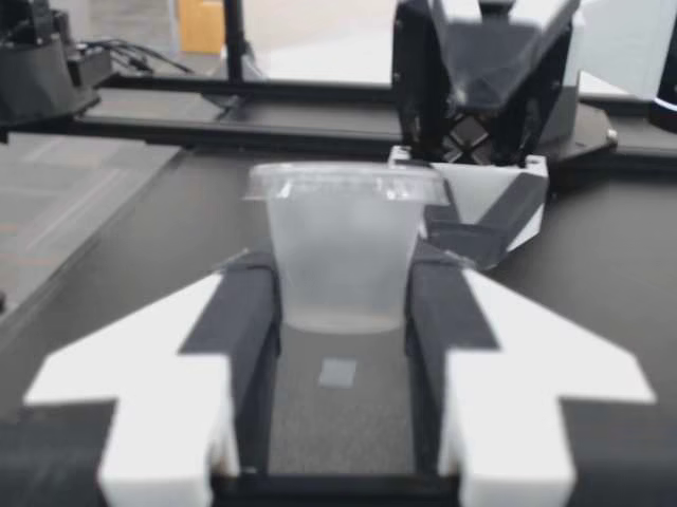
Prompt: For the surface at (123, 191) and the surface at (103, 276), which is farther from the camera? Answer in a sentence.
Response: In terms of distance to the camera, between the surface at (123, 191) and the surface at (103, 276) the larger belongs to the surface at (123, 191).

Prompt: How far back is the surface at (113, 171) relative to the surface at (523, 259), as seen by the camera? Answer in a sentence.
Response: The depth offset of the surface at (113, 171) relative to the surface at (523, 259) is 2556 mm.

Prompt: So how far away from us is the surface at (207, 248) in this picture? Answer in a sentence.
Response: The distance between the camera and the surface at (207, 248) comes out to 501 mm.

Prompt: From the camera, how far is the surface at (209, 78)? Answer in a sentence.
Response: The surface at (209, 78) is at a depth of 877 mm.

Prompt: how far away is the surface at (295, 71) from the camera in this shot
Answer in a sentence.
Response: The estimated depth of the surface at (295, 71) from the camera is 907 mm.

